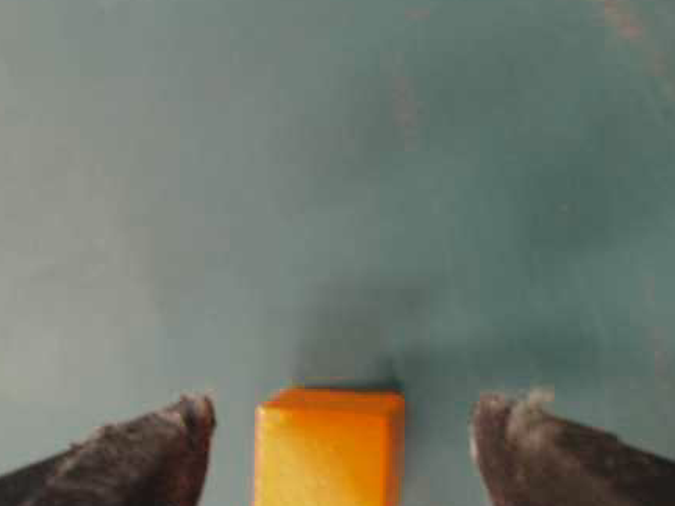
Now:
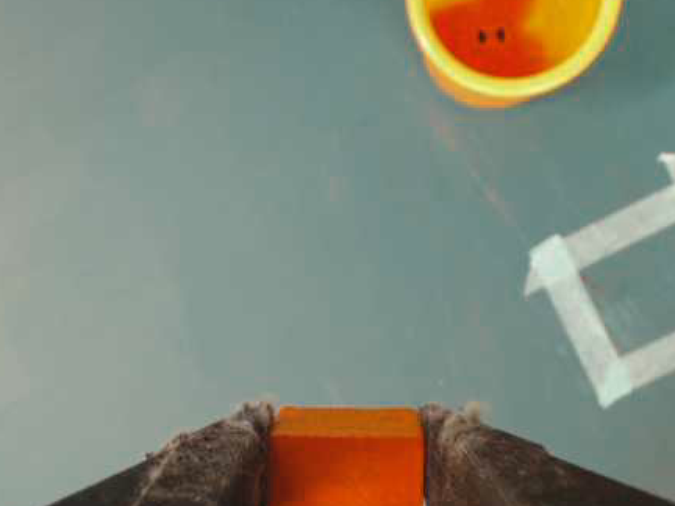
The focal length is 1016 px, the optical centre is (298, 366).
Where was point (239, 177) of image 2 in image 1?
[252, 140]
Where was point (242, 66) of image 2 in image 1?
out of view
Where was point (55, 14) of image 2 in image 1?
out of view
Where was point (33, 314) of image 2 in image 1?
out of view
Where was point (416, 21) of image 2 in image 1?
out of view
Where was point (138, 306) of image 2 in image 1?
[80, 348]
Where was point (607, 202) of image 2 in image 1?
out of view
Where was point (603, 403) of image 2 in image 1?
out of view
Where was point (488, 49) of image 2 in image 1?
out of view
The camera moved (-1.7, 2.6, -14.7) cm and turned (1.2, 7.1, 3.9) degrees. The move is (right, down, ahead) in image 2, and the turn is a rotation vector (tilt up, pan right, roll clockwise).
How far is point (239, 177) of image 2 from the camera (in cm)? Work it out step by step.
In image 1: (252, 140)
Lens distortion: small
With the camera's turn undone = (252, 140) rotated by (-1.2, -7.1, -3.9) degrees = (110, 167)
Disparity in x = 110 - 239 = -129 px
Pixels from centre = 110 - 298 = -188 px
Depth = (focal length × move right - pixels from centre × move ahead) / disparity = (1016 × (-1.7) - (-188) × (-14.7)) / (-129) = (-1727.2 - 2763.6) / (-129) = -4490.8 / (-129) = 34.8 cm
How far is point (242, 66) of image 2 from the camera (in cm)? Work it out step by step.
In image 1: out of view, so can't triangulate
Depth by eye ≈ 34.0 cm
